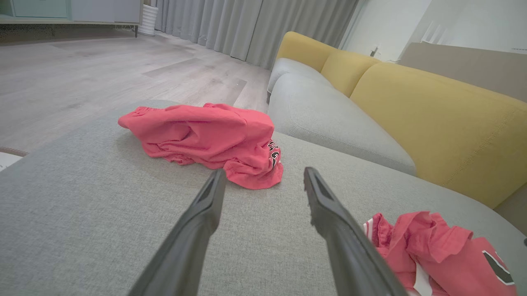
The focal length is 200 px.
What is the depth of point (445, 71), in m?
1.200
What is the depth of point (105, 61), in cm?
148.8
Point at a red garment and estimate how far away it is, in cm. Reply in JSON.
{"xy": [216, 135], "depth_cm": 26.2}
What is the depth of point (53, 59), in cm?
124.7
